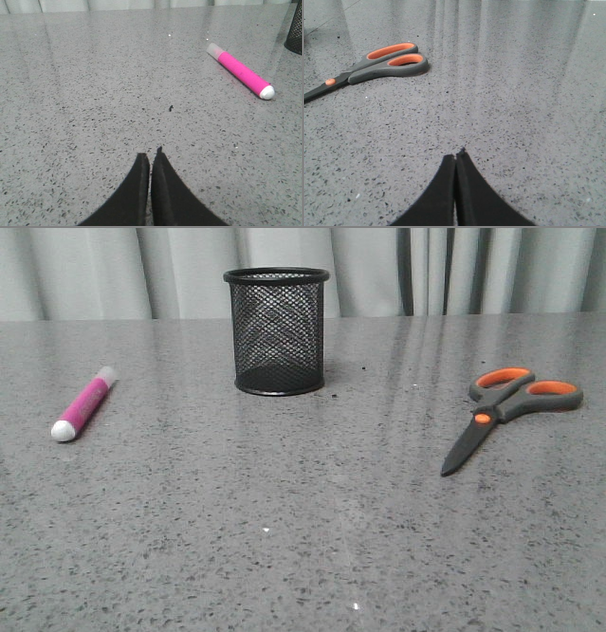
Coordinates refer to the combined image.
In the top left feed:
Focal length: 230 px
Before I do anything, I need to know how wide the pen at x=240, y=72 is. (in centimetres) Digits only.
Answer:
1.6
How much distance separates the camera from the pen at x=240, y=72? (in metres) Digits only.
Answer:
0.271
